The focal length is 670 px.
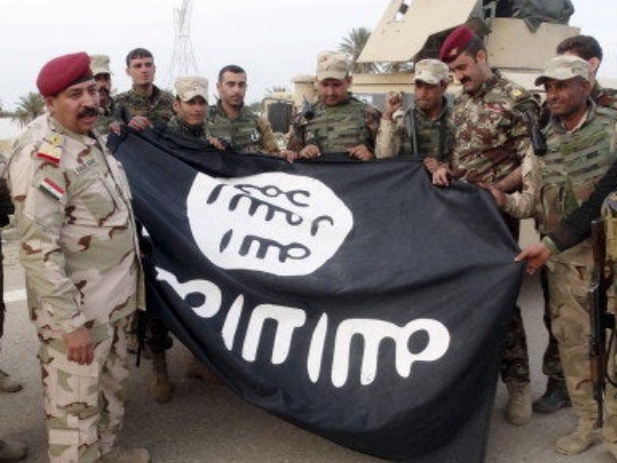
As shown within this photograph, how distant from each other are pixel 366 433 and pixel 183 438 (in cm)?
109

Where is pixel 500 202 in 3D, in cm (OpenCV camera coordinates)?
(97, -15, 347)

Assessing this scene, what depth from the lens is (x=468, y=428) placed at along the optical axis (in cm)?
323

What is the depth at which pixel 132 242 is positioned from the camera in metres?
3.05

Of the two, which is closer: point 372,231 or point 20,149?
point 20,149

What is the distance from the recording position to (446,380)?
3.18m

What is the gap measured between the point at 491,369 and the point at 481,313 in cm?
27

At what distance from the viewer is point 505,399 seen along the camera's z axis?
418 cm

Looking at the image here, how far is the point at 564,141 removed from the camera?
366 centimetres

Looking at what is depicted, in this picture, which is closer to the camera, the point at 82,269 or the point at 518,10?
the point at 82,269

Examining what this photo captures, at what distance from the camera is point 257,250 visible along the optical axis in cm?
356

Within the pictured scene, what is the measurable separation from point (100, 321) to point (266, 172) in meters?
1.42

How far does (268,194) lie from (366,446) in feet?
4.79

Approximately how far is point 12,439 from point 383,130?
2.86 meters

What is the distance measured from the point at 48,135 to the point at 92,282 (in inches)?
26.1

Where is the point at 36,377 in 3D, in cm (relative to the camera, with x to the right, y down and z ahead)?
(-183, 98, 443)

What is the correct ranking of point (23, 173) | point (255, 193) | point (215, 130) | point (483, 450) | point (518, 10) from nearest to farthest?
point (23, 173), point (483, 450), point (255, 193), point (215, 130), point (518, 10)

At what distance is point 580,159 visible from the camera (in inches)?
143

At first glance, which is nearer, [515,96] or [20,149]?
[20,149]

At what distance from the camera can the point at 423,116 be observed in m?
4.33

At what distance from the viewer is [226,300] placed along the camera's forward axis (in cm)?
341

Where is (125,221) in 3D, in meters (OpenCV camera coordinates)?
(-0.83, -0.04, 2.99)

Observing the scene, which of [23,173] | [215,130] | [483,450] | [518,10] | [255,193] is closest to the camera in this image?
[23,173]
